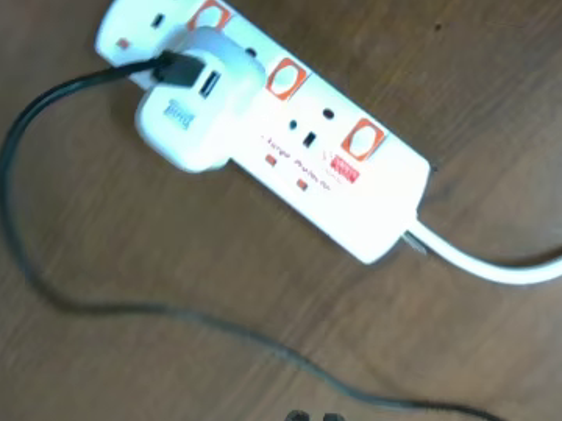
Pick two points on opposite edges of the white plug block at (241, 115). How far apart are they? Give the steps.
Physical size ≈ 21.1 cm
Edge pixels: (107, 12), (399, 237)
Apparent size = √((399 − 107)² + (237 − 12)²) = 369 px
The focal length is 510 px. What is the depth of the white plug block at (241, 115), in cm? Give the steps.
Depth = focal length × physical size ÷ apparent size = 510 × 21.1 ÷ 369 = 29.2 cm
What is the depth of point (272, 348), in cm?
33.4
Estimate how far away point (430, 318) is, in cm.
31.3
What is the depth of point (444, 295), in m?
0.309
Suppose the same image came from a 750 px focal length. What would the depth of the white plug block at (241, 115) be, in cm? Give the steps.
Depth = focal length × physical size ÷ apparent size = 750 × 21.1 ÷ 369 = 42.9 cm
